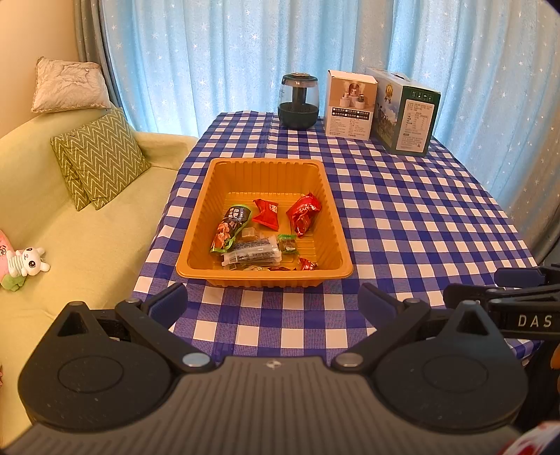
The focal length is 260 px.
Distance of the yellow-green sofa at (88, 224) relative to the green box at (405, 112) in centimetres?
=> 124.2
How far are the spot at pixel (341, 204) and the spot at pixel (427, 276) from each other in centimetres?
=> 22.0
what is distance of the dark green-edged packet at (229, 228) to the camera
Report lengths in centimetres.
=> 40.3
Straight-line distance, the spot at pixel (407, 352) to the white box at (349, 105) in centimetres?
=> 74.3
Please give distance of the dark green-edged packet at (229, 228) from the crinkled red wrapper at (304, 214). Report lengths in centimetres.
=> 12.4
How distant is the orange plastic tray at (266, 168) from the red packet at (266, 214) in centimetres?
=> 10.6
The orange plastic tray at (266, 168) is how far from the camera in centimetres?
=> 50.1
